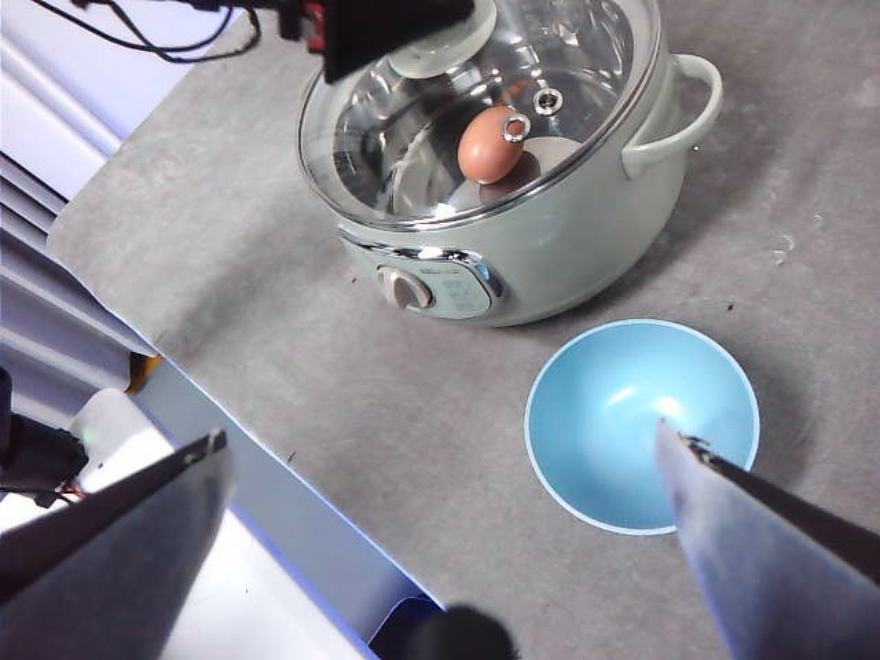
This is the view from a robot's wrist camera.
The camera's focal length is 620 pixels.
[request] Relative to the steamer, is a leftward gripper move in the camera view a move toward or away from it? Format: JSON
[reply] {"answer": "away from"}
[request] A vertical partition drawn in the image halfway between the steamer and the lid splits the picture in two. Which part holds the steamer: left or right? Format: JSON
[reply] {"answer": "right"}
